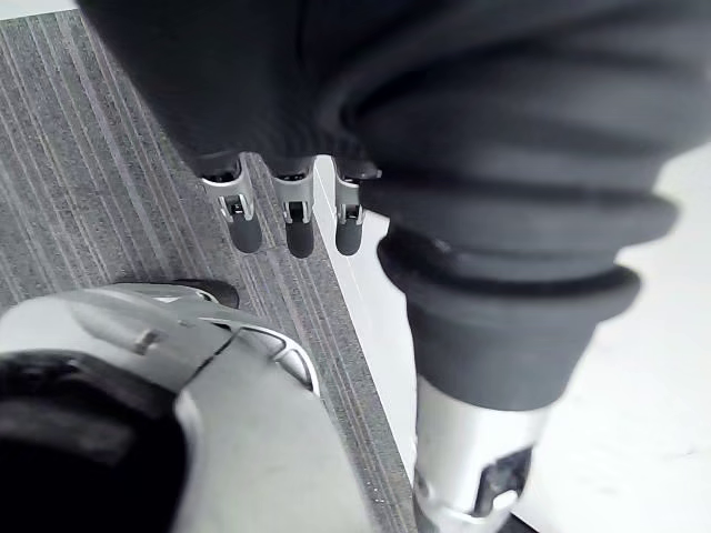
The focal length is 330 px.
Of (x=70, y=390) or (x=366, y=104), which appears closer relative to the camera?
(x=366, y=104)

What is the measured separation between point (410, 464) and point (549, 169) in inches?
28.32

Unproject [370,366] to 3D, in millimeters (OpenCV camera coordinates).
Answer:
(9, 175, 642)

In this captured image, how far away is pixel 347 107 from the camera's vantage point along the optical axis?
67mm

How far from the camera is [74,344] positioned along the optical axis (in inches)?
5.11

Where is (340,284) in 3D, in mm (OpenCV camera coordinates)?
(-47, 17, 623)

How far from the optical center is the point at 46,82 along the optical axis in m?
0.456

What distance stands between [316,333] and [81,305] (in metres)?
0.472

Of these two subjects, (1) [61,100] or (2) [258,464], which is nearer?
(2) [258,464]

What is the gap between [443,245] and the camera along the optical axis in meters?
0.063

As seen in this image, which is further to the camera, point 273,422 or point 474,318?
point 273,422

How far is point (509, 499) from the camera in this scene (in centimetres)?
7.7

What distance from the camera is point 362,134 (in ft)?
0.220

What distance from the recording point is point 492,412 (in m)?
0.067

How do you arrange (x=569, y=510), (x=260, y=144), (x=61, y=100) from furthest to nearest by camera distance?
(x=61, y=100), (x=569, y=510), (x=260, y=144)

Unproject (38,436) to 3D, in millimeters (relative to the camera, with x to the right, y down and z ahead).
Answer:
(-103, 51, 104)

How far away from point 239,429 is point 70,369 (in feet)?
0.217

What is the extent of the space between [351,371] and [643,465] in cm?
48.1

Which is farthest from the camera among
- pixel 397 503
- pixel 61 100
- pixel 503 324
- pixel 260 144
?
pixel 397 503

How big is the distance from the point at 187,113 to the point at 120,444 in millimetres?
109

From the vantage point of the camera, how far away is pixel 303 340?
1.975 feet

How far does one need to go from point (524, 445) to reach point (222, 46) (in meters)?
0.100

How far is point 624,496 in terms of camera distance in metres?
0.221
